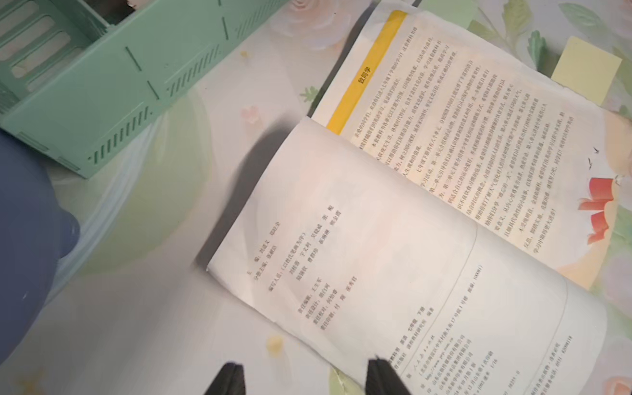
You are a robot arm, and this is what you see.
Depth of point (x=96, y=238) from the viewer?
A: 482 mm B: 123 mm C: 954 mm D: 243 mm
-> D: 243 mm
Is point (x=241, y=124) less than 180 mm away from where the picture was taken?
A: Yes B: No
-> B: No
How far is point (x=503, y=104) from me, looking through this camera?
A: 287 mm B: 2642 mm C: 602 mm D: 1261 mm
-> A: 287 mm
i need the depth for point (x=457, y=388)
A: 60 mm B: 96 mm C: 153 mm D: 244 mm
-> D: 244 mm
